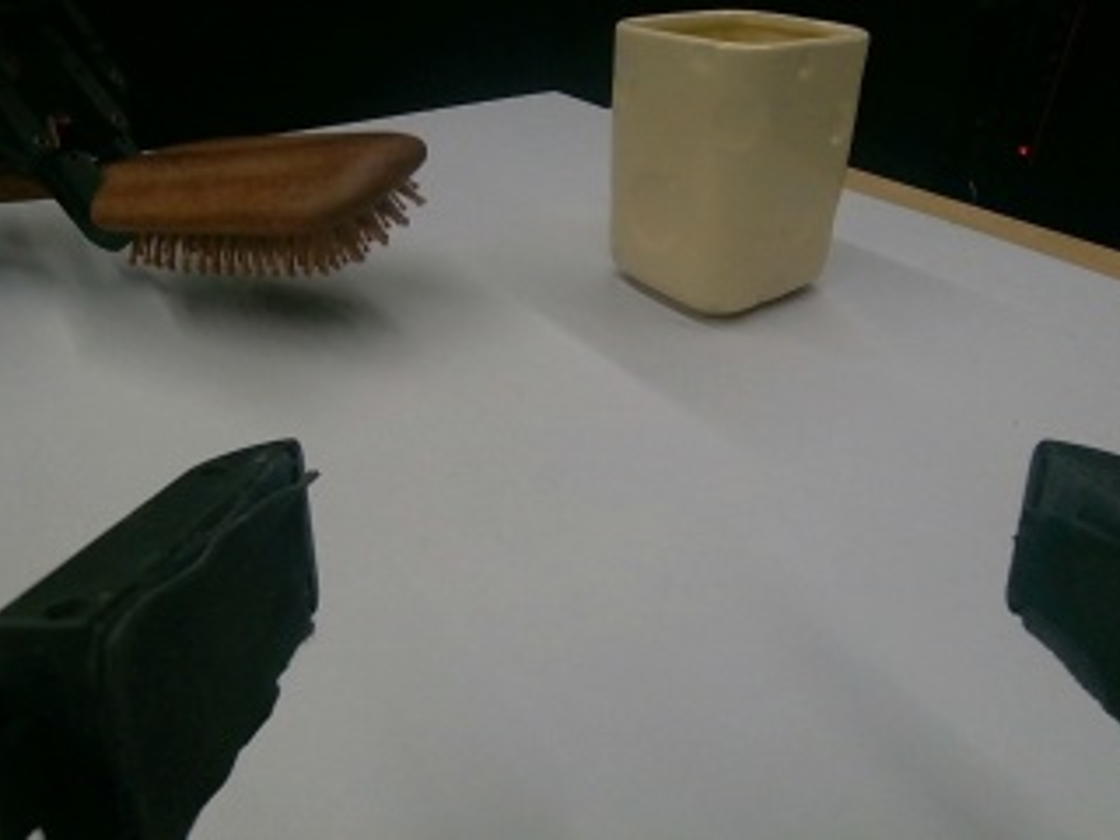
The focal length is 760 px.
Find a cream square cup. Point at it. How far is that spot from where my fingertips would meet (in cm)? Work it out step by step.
Where the fingertips would meet: pixel (657, 463), depth ~ 11.2 cm
Cream square cup: pixel (736, 78), depth ~ 26.9 cm
Ahead = object depth - fingertip depth = 26.9 - 11.2 = 15.7 cm
Right of the fingertips ~ 4.1 cm
Down from the fingertips ~ -12.7 cm
Total distance = sqrt(ahead**2 + right**2 + down**2) = sqrt(15.7**2 + 4.1**2 + (-12.7)**2) = 20.6 cm
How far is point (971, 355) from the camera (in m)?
0.310
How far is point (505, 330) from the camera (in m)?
0.321
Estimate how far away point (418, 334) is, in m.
0.316
